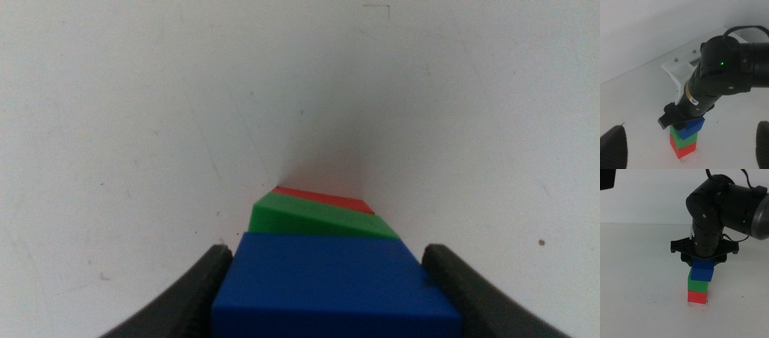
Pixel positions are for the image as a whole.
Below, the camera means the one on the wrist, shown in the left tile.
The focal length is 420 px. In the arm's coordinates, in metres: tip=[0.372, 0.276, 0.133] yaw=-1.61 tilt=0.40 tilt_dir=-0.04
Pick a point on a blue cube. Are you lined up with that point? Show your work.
Blue cube: pixel (335, 288)
Going straight down, the gripper lands at: (319, 285)
Offset right in the image ~ 0.003 m
Offset up in the image ~ 0.003 m
Image right, in the arm's axes = (cos(yaw), sin(yaw)) = (cos(-1.61), sin(-1.61)) = (-0.039, -0.999)
Image up, in the arm's axes = (-sin(yaw), cos(yaw)) = (0.999, -0.039)
Move = offset right * image right + offset up * image up = 0.003 * (-0.039, -0.999) + 0.003 * (0.999, -0.039) = (0.003, -0.003) m
Target = tip + move = (0.372, 0.276) + (0.003, -0.003) = (0.375, 0.273) m
Length of the move = sqrt(0.003**2 + (-0.003)**2) = 0.004 m
Lined up (within 0.02 m)? 0.004 < 0.02, so yes
